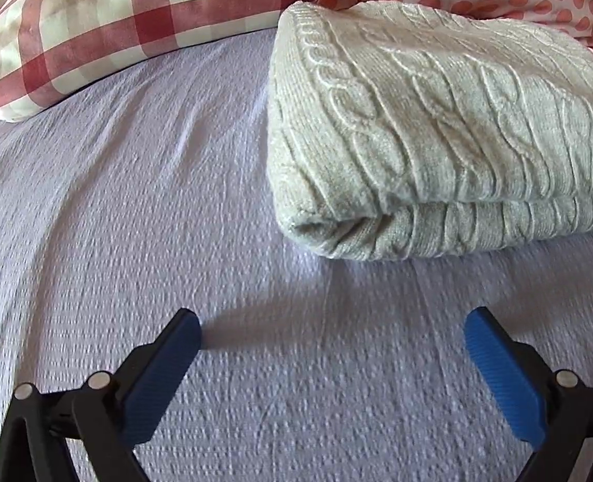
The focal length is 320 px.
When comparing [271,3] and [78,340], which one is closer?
[78,340]

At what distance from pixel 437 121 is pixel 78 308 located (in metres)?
0.172

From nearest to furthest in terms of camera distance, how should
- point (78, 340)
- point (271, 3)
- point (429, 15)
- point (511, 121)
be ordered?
point (511, 121) < point (78, 340) < point (429, 15) < point (271, 3)

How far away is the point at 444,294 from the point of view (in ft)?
0.380

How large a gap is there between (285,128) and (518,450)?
14.7 cm

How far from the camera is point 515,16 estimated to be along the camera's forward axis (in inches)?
9.28

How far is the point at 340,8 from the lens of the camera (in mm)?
241

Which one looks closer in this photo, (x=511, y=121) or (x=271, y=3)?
(x=511, y=121)

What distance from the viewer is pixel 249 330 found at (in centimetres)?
11.5

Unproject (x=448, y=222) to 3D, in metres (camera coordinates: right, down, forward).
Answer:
(0.058, -0.007, 0.112)

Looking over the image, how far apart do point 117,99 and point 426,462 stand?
0.968 ft

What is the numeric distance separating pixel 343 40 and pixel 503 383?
14.5 cm

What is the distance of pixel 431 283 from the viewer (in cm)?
11.9

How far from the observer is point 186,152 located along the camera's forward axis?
0.167m

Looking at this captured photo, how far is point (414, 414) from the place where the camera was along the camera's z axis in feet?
0.302

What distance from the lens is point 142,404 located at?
0.070 meters

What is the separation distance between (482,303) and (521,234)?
35 millimetres

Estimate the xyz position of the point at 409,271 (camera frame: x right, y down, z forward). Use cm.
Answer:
(4.6, 1.3, 12.3)

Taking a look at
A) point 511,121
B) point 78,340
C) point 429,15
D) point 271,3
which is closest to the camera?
point 511,121

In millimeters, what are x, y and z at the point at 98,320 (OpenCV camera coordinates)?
(-91, 36, 122)

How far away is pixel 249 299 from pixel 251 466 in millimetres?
63

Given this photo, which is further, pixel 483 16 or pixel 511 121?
pixel 483 16

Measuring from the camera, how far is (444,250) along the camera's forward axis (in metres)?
0.118
